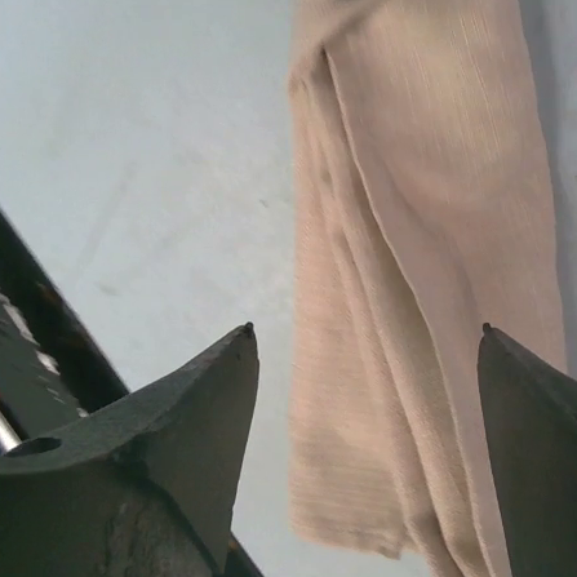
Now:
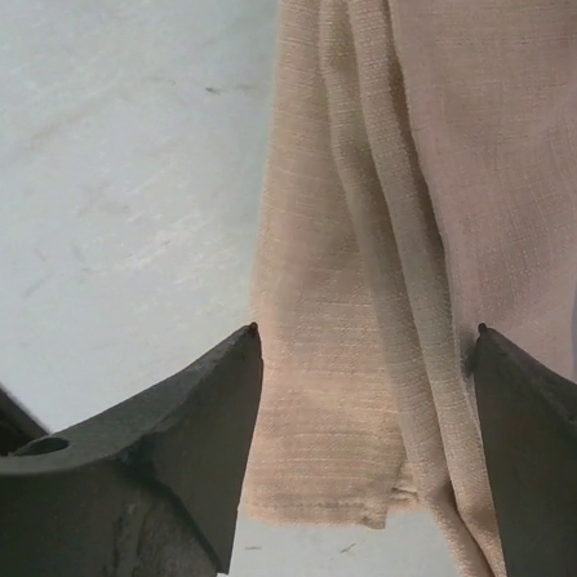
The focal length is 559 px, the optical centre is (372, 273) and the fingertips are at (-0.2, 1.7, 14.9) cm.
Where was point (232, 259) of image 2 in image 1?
[284, 322]
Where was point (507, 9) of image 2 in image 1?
[445, 124]
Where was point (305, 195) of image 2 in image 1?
[316, 270]
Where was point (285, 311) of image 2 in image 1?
[311, 359]
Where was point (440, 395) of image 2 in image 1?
[415, 424]
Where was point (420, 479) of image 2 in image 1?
[404, 506]
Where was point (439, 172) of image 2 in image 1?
[397, 245]
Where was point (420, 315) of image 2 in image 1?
[390, 355]
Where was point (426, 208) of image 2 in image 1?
[390, 269]
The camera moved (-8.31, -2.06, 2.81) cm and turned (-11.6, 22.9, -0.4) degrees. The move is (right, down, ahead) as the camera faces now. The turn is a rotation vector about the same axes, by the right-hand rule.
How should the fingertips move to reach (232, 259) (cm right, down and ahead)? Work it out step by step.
Same point in image 1: (284, 322)
Lens distortion: small
Corrected for the turn = (284, 322) rotated by (11.6, -22.9, 0.4) degrees = (23, 204)
Shift in x = 23 - 232 = -209 px
Pixels from centre = 23 - 372 = -349 px
Depth = (focal length · move right - pixels from centre · move ahead) / shift = (559 · (-8.31) - (-349) · 2.81) / (-209) = (-4645.29 - (-980.69)) / (-209) = -3664.6 / (-209) = 17.5 cm
Right of the camera = (x - centre x) · depth / focal length = (232 - 372) · 17.5 / 559 = -4.4 cm
Down from the camera = (y - centre y) · depth / focal length = (259 - 273) · 17.5 / 559 = -0.4 cm
Offset = (right, down, depth) - fingertips = (-4.4, -0.4, 17.5) - (-0.2, 1.7, 14.9) = (-4.2, -2.1, 2.6) cm
Between the fingers? no
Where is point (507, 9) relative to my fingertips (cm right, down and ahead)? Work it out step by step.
Same point in image 1: (445, 124)
Lens distortion: small
Corrected for the turn = (445, 124) rotated by (11.6, -22.9, 0.4) degrees = (215, -14)
Shift in x = 215 - 507 = -292 px
Pixels from centre = 215 - 372 = -157 px
Depth = (focal length · move right - pixels from centre · move ahead) / shift = (559 · (-8.31) - (-157) · 2.81) / (-292) = (-4645.29 - (-441.17)) / (-292) = -4204.12 / (-292) = 14.4 cm
Right of the camera = (x - centre x) · depth / focal length = (507 - 372) · 14.4 / 559 = 3.5 cm
Down from the camera = (y - centre y) · depth / focal length = (9 - 273) · 14.4 / 559 = -6.8 cm
Offset = (right, down, depth) - fingertips = (3.5, -6.8, 14.4) - (-0.2, 1.7, 14.9) = (3.7, -8.5, -0.5) cm
Between the fingers? no
